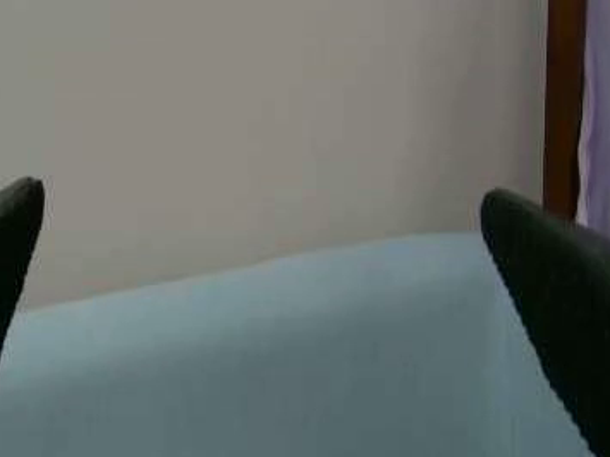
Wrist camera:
Q: Give me the depth of the surface at (88,232). Measure in centimetres.
A: about 61.7 cm
Q: How far away from the viewer does the surface at (6,78) sit? Measure in centimetres.
A: about 55.9 cm
Q: From where the camera stands, is the surface at (57,153) or the surface at (506,241) closer?
A: the surface at (506,241)
